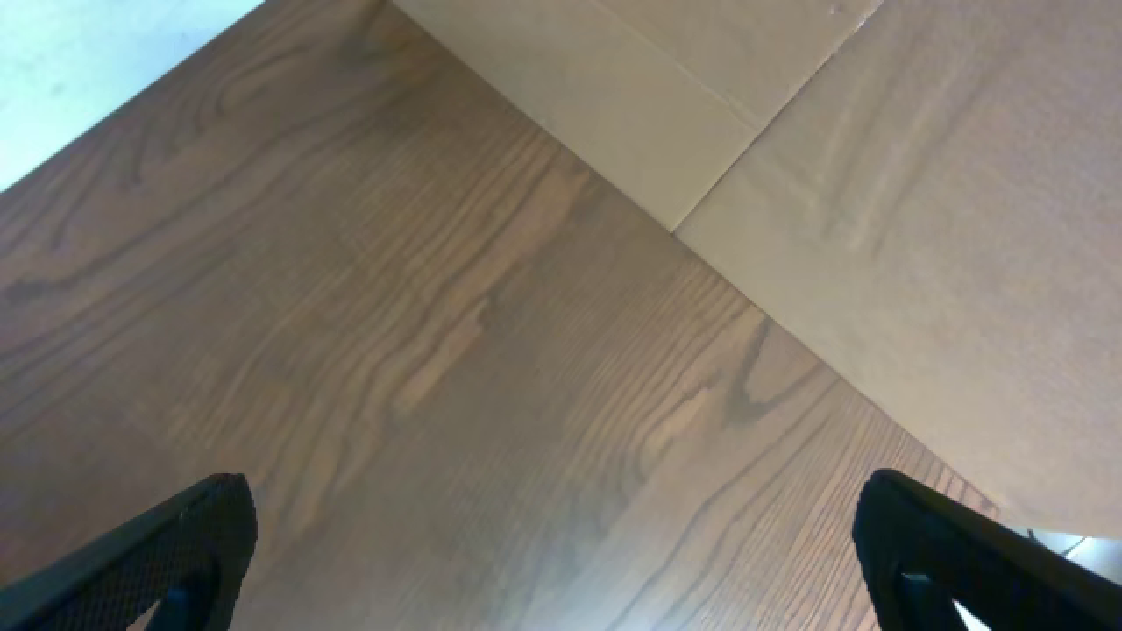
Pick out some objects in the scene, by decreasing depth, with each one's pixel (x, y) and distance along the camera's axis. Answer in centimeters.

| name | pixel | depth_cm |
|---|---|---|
| brown cardboard sheet | [661, 99] | 39.0 |
| brown cardboard sheet | [935, 214] | 30.9 |

